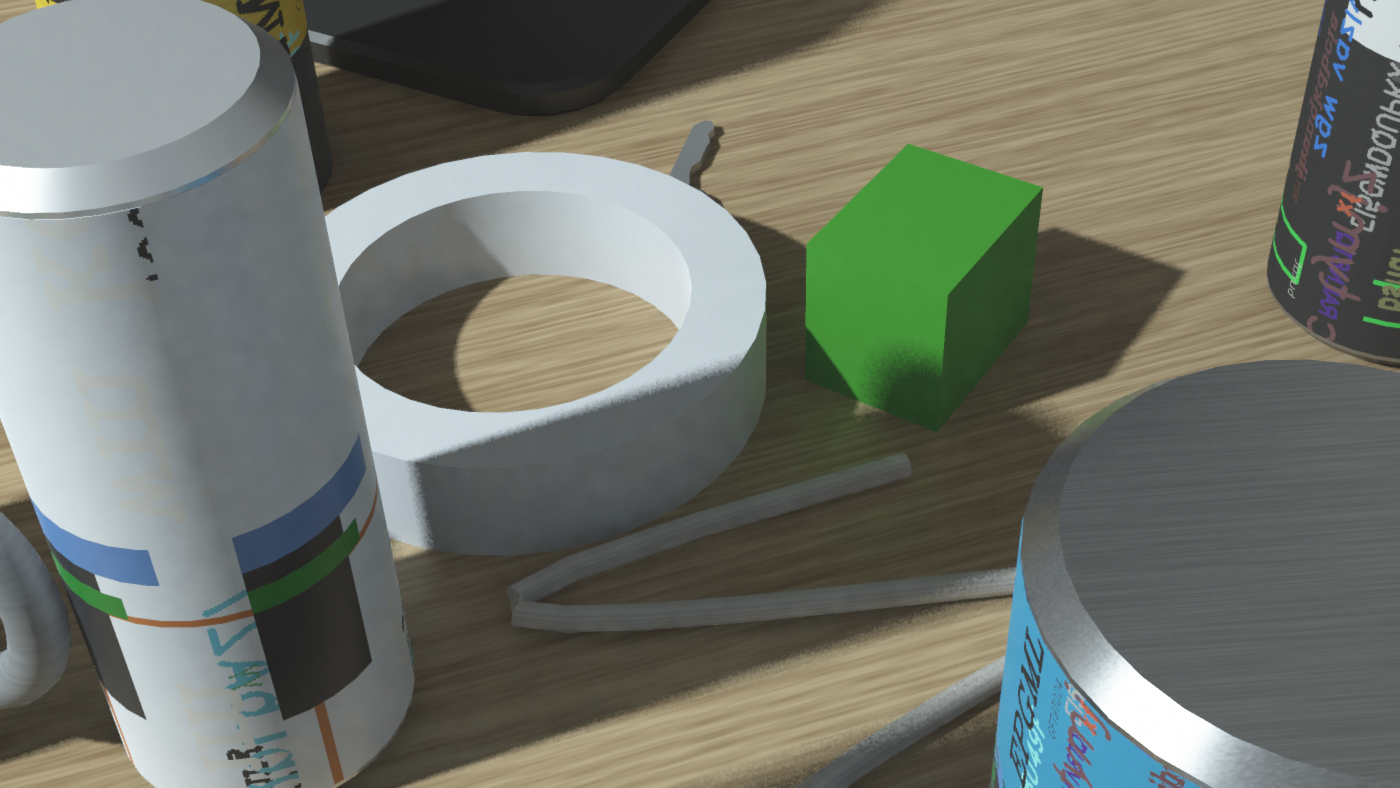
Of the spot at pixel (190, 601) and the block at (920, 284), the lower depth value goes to the spot at pixel (190, 601).
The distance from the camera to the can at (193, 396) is 25cm.
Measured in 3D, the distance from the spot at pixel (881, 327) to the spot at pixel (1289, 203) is 10cm.
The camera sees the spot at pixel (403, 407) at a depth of 36cm.
